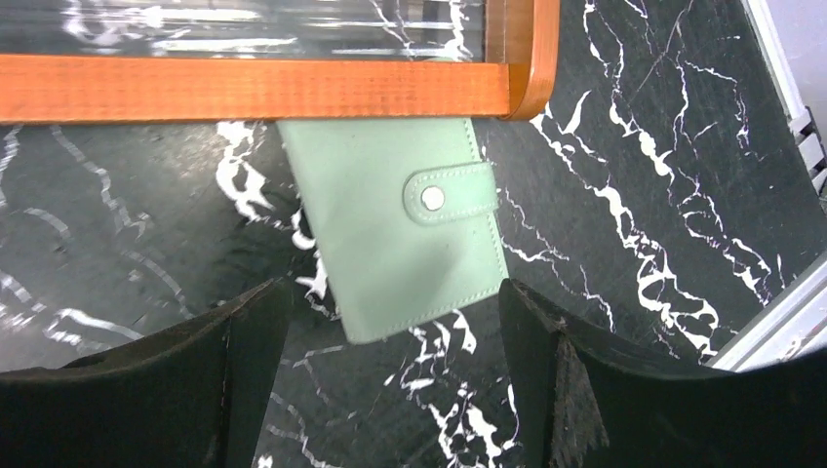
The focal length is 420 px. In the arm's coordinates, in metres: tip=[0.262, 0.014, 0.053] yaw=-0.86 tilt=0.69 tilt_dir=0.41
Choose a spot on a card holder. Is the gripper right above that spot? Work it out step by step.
Card holder: at (400, 224)
Where the gripper would land: (378, 266)
Error right in the image ~ 0.009 m
Error up in the image ~ 0.017 m
Image right, in the arm's axes = (cos(yaw), sin(yaw)) = (cos(-0.86), sin(-0.86)) = (0.652, -0.758)
Image up, in the arm's axes = (-sin(yaw), cos(yaw)) = (0.758, 0.652)
Move = error right * image right + error up * image up = 0.009 * (0.652, -0.758) + 0.017 * (0.758, 0.652) = (0.019, 0.004) m
Goal = tip + move = (0.262, 0.014) + (0.019, 0.004) = (0.281, 0.018) m
Distance to move = sqrt(0.019**2 + 0.004**2) = 0.019 m
Lined up (within 0.02 m)? 0.019 < 0.02, so yes
